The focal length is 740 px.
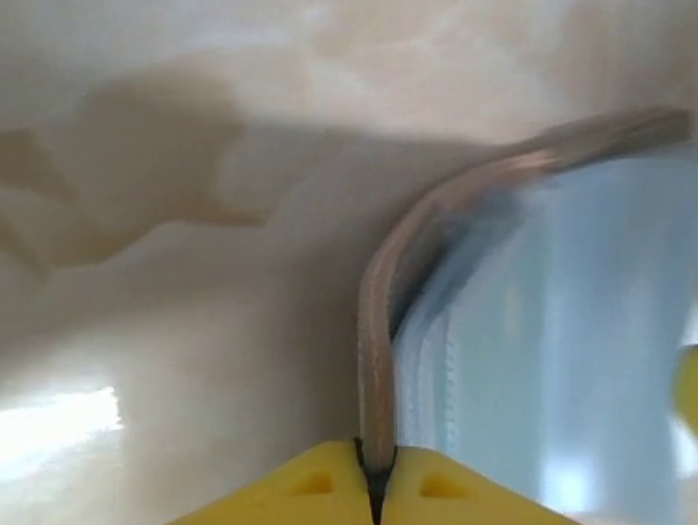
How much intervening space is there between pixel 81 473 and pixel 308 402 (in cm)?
4.2

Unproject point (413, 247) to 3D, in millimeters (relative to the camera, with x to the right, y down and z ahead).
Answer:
(13, -3, 142)

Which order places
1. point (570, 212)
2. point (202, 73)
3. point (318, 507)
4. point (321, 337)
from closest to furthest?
point (318, 507) < point (202, 73) < point (321, 337) < point (570, 212)

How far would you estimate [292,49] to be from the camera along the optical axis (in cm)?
11.7

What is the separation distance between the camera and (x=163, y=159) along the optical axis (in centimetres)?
11.0

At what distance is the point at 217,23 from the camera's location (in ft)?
0.357

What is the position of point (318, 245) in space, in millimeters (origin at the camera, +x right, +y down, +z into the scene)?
(-5, -3, 132)

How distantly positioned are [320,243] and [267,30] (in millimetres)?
38

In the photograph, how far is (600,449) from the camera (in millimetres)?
181

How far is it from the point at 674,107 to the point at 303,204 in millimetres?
118

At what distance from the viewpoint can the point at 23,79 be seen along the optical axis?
9.5 centimetres

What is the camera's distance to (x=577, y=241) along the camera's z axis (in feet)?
0.539

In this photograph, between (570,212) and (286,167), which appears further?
(570,212)

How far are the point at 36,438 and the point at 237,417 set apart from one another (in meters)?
0.034

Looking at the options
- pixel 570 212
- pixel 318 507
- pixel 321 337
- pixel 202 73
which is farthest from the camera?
pixel 570 212

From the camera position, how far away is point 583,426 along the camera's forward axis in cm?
17.7

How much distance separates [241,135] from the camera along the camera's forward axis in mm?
116

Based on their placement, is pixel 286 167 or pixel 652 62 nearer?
pixel 286 167

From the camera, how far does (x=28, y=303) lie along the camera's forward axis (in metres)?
0.104

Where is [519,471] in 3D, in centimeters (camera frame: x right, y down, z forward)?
(3.9, 4.7, 16.7)

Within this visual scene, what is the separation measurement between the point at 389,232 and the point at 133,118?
0.055 m

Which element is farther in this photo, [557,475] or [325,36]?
[557,475]
